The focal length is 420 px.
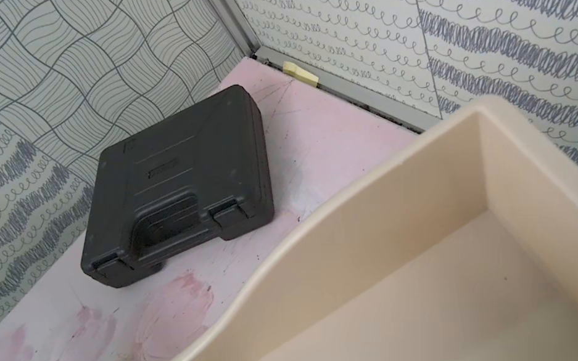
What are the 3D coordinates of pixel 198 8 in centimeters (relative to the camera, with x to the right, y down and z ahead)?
(-14.0, -25.9, 68.0)

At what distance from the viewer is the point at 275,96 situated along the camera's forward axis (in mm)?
618

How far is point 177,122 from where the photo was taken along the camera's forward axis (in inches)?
22.57

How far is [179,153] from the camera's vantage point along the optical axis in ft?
1.767

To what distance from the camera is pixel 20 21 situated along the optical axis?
544 mm

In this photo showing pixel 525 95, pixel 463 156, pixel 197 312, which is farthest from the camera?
pixel 197 312

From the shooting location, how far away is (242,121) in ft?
1.713

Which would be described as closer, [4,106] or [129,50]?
[4,106]

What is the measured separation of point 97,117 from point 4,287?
0.270 metres

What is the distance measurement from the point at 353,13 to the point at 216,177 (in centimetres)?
23.3

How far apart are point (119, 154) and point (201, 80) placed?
20.2 centimetres

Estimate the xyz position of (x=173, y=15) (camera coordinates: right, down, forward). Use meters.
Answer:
(-0.174, -0.238, 0.658)

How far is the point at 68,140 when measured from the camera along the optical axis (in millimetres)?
636

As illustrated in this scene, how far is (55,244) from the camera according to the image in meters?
0.685

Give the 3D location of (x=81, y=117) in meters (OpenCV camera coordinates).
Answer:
(-0.295, -0.086, 0.634)

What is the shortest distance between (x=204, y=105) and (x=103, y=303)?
0.886 feet

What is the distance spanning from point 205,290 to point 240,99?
0.741 ft

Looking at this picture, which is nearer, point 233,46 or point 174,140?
point 174,140

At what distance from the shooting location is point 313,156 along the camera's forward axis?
525mm

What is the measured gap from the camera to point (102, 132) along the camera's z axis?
66.2cm

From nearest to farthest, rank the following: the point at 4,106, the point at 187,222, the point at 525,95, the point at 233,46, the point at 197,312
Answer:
1. the point at 525,95
2. the point at 197,312
3. the point at 187,222
4. the point at 4,106
5. the point at 233,46

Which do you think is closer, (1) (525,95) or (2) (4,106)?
(1) (525,95)

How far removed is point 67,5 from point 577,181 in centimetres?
62.7
